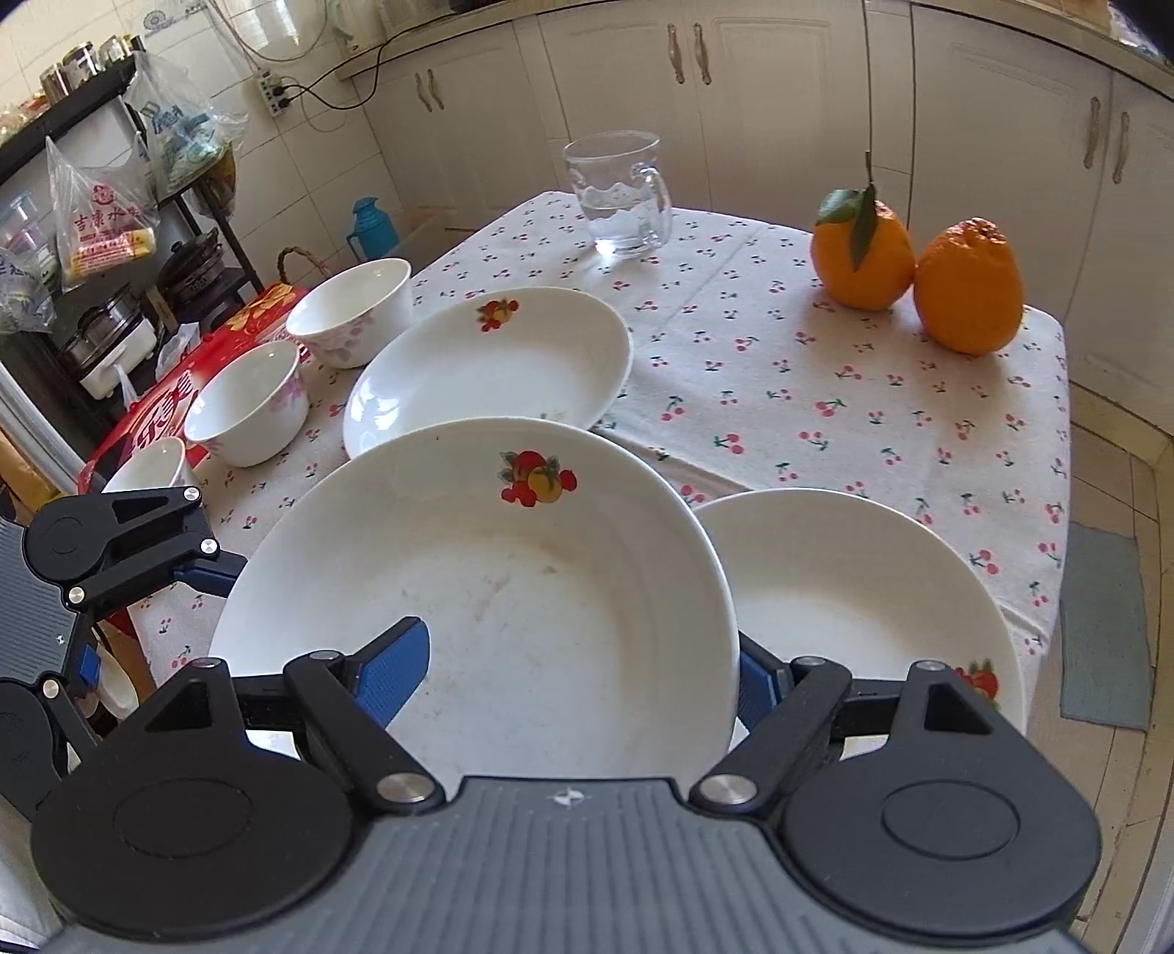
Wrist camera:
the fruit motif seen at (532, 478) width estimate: 16 mm
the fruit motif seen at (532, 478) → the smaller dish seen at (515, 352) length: 225 mm
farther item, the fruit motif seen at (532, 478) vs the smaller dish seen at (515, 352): The smaller dish
